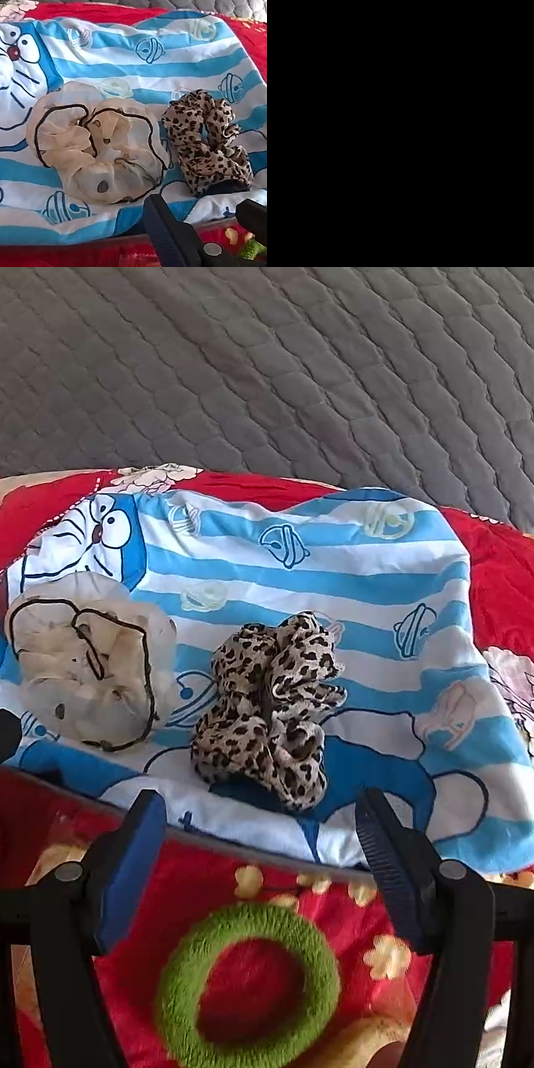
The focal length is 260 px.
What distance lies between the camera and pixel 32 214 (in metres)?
0.14

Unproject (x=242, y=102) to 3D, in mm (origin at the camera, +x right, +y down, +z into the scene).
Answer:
(130, -35, 281)

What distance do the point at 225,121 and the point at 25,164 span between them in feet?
0.57

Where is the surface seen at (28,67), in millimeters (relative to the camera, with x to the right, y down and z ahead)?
(-107, -69, 245)

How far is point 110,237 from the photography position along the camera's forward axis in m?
0.15

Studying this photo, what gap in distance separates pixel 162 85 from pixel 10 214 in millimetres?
218

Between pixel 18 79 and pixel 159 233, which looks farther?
pixel 18 79

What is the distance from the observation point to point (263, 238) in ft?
0.41

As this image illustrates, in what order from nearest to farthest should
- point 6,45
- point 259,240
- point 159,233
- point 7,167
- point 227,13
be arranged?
point 159,233
point 259,240
point 7,167
point 6,45
point 227,13

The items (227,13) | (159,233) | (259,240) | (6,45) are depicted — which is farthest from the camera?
(227,13)

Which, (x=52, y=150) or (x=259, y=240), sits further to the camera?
(x=52, y=150)

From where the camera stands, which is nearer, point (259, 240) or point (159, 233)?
point (159, 233)

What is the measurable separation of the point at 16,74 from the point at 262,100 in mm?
267

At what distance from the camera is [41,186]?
184mm

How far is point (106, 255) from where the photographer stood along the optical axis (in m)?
0.17

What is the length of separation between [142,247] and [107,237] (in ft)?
0.14

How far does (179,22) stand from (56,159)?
236 mm

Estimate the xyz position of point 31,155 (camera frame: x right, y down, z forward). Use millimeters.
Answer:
(-86, 19, 207)

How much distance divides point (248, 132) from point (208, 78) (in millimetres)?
89

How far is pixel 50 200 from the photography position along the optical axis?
177 millimetres

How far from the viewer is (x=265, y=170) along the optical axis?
0.751ft

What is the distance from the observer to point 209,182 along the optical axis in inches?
7.71

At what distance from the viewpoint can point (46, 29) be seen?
257 millimetres
